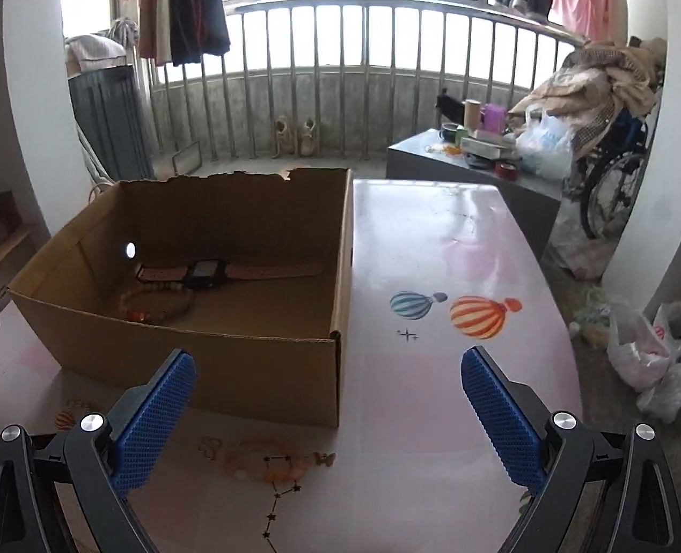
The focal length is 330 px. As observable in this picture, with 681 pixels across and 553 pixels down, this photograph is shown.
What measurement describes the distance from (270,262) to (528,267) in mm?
324

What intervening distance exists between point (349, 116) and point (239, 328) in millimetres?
1851

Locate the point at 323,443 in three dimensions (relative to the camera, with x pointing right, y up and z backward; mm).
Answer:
(-12, -122, -218)

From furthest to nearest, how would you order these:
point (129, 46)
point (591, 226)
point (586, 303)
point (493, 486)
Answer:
1. point (129, 46)
2. point (591, 226)
3. point (586, 303)
4. point (493, 486)

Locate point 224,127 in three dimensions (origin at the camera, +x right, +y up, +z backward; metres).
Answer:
(-0.766, 0.981, -1.924)

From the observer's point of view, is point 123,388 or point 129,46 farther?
point 129,46

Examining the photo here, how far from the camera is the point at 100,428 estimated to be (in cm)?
5.8

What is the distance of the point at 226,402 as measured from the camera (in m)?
0.216

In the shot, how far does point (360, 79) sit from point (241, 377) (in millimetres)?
1937

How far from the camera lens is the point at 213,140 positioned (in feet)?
6.506

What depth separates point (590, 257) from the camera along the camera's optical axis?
3.541ft

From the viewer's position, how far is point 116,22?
1279mm

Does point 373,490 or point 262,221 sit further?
point 262,221

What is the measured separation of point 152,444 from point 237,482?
0.156 metres

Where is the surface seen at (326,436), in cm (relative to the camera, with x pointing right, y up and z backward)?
(-1.0, -11.8, -22.3)

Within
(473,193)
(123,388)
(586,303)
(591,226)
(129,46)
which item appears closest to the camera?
(123,388)

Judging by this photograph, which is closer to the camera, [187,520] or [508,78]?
[187,520]

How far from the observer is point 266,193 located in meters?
0.338

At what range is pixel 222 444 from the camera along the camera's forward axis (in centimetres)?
21.3

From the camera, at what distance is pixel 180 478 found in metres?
0.187

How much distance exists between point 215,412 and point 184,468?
55 millimetres

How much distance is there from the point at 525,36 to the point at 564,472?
2.195 meters

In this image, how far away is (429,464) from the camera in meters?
0.202
